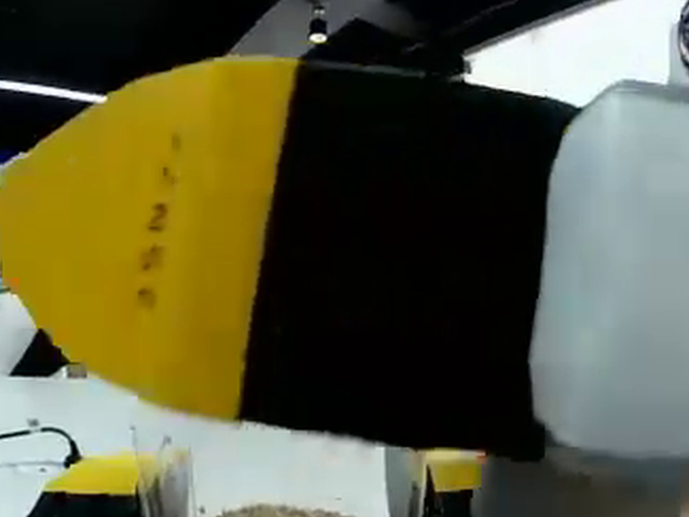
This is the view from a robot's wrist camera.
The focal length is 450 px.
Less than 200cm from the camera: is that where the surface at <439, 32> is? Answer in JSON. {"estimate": false}
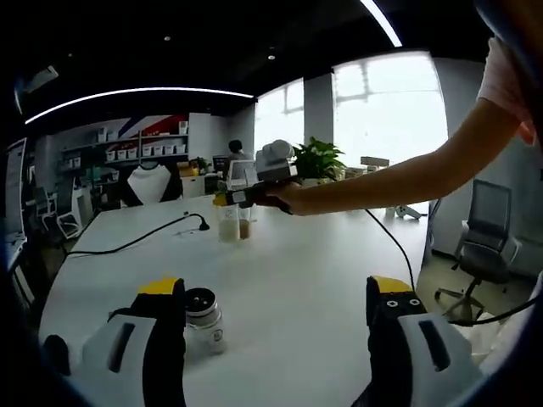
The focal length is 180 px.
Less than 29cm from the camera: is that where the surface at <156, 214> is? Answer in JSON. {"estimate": false}
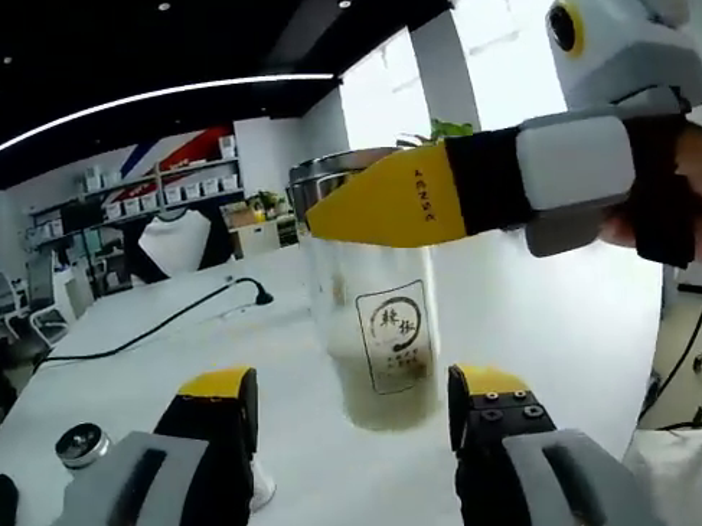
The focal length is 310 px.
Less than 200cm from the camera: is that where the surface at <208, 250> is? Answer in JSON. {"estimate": true}
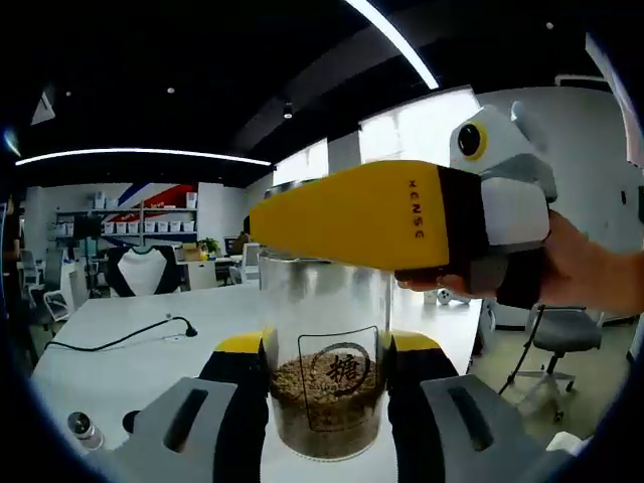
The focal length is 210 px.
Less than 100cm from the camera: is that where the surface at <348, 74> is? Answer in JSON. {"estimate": false}
